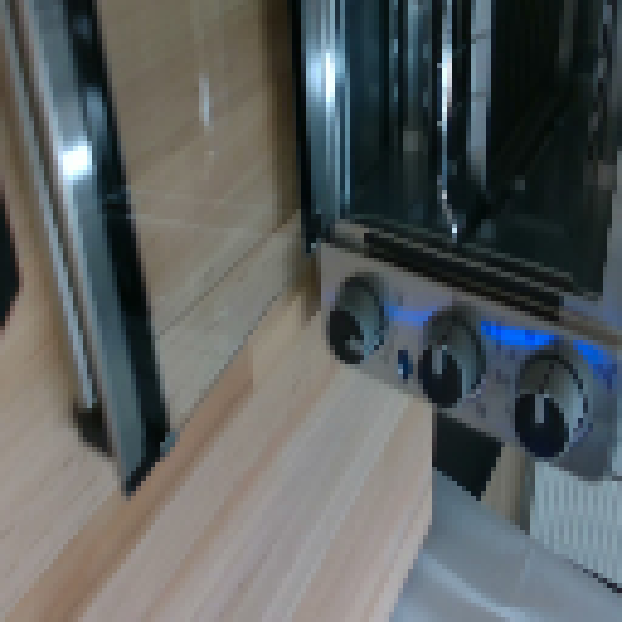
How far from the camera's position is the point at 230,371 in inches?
14.66

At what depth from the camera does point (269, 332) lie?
0.402 m

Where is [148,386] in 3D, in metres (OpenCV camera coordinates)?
(-0.071, 0.025, 0.262)

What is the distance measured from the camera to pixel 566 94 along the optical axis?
489 mm

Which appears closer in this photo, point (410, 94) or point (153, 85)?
point (153, 85)

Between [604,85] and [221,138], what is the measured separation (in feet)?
0.784

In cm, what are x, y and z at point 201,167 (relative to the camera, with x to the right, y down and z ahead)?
(-5.8, -5.6, 31.7)

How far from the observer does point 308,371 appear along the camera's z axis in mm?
454

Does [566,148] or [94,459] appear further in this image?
[566,148]

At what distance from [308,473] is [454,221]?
0.650ft

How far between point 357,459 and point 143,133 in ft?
1.132

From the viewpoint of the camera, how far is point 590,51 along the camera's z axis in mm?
496

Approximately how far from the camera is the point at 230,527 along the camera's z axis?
0.401 meters

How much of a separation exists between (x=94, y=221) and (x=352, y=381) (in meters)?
0.327

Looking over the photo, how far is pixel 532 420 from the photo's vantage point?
0.330 m

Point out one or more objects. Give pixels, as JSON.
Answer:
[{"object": "dark-framed glass panel", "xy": [109, 293]}]

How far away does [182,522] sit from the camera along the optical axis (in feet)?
1.171
